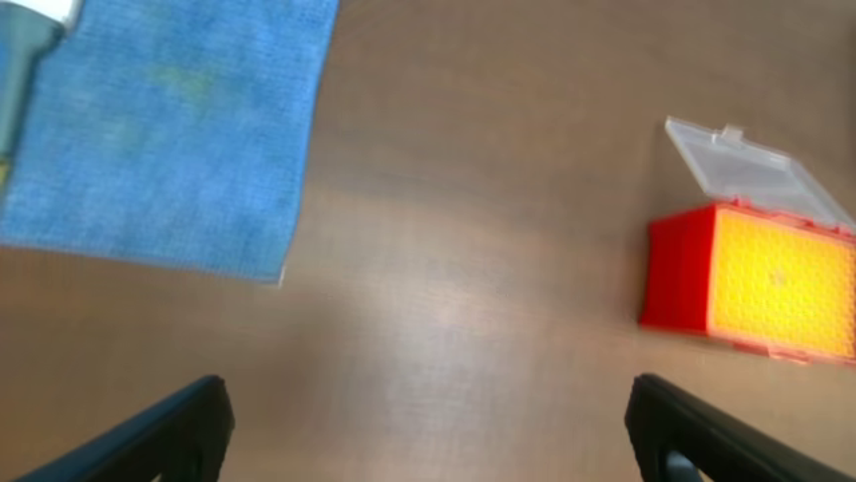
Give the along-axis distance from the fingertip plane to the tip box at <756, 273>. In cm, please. 17.9 cm
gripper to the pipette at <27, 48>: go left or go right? left
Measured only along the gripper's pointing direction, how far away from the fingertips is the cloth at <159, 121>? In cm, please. 18.3 cm
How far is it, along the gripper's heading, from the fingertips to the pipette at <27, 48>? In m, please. 0.186 m
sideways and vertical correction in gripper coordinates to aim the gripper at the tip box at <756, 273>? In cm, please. right 20.4 cm, then down 6.5 cm
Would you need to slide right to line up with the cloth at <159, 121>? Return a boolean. false
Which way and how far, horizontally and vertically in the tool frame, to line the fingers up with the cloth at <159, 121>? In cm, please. left 16.8 cm, then up 2.4 cm
